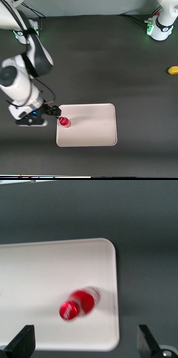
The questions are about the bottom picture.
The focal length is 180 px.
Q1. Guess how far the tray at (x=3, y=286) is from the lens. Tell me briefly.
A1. Roughly 463 mm.

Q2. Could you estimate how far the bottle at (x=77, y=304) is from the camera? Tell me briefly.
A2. Looks like 271 mm.

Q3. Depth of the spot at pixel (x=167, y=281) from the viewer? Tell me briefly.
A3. Around 402 mm.

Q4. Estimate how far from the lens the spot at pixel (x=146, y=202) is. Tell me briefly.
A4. Roughly 418 mm.

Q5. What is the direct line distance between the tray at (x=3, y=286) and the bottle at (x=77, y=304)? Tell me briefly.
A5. roughly 281 mm

